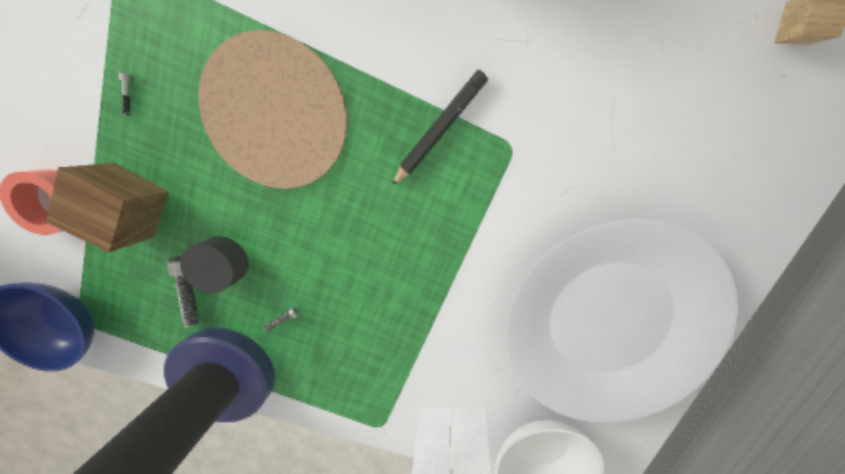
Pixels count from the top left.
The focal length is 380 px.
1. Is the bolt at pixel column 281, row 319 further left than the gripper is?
yes
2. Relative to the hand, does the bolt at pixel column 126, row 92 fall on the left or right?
left
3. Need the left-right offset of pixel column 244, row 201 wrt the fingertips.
left 16.4 centimeters
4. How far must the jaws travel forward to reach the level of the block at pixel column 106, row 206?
16.5 centimeters
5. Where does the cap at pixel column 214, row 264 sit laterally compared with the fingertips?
left 18.3 centimeters
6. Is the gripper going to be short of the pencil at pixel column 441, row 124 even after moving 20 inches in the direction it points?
no
